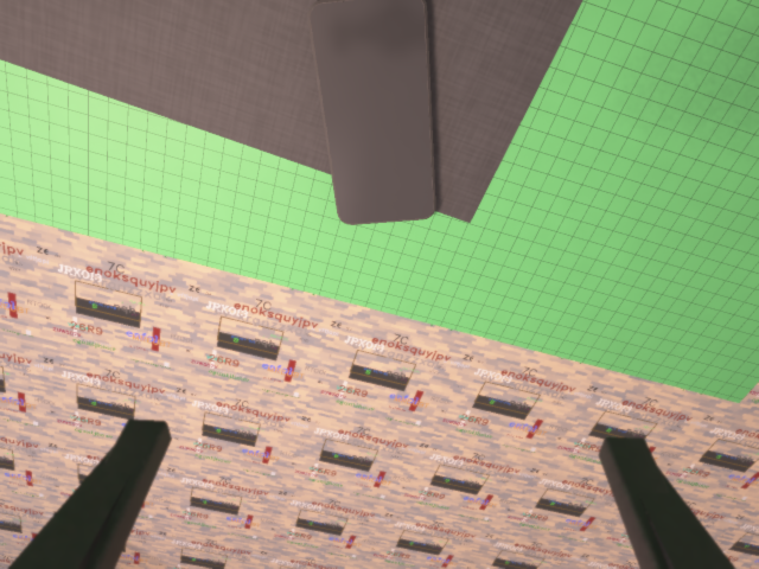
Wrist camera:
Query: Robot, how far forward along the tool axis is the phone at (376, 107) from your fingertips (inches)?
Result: Approx. 10.4 in
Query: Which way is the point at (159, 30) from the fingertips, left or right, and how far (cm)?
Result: Left 14.7 cm
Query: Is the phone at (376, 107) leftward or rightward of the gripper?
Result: Left
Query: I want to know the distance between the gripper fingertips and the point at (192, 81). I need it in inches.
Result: Approx. 11.9 in
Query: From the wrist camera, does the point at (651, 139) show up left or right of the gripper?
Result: Right
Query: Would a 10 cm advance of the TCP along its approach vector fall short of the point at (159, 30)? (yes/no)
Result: Yes
